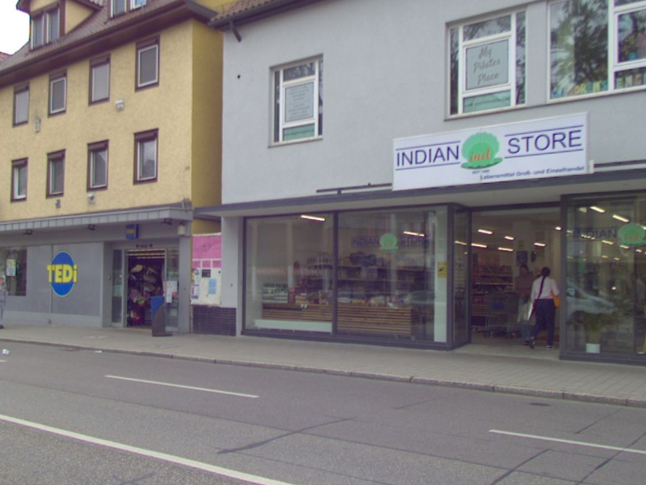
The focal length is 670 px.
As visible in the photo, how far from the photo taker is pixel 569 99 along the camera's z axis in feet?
42.8

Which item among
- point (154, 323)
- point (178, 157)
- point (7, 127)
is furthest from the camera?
point (7, 127)

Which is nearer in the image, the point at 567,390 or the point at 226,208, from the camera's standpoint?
the point at 567,390

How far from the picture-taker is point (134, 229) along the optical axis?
18893mm

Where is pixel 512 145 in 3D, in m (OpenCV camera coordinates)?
(3.28, -1.64, 12.53)

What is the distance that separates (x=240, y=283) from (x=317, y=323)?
2215 mm

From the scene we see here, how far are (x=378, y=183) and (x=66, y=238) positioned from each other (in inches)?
438

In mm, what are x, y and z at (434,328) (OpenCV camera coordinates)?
(2266, 1739, 14384)

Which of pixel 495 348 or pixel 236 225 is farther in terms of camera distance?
pixel 236 225

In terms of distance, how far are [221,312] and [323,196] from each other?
407 cm

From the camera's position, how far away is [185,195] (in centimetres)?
1811

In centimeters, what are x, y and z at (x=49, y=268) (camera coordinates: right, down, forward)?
(-912, 84, 2138)

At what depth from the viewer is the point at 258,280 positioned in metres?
17.6

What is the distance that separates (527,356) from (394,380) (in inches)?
152

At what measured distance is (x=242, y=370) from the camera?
38.9 feet

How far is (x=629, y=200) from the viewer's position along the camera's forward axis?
13551mm

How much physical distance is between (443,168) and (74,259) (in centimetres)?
1272

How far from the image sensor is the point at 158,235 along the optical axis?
18.5m

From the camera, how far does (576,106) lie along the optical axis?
13.0 m

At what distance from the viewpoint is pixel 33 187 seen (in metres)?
22.2

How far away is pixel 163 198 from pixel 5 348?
19.6 feet

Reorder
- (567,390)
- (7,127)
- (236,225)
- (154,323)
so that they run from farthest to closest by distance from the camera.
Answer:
(7,127)
(154,323)
(236,225)
(567,390)

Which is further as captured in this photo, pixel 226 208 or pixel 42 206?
pixel 42 206
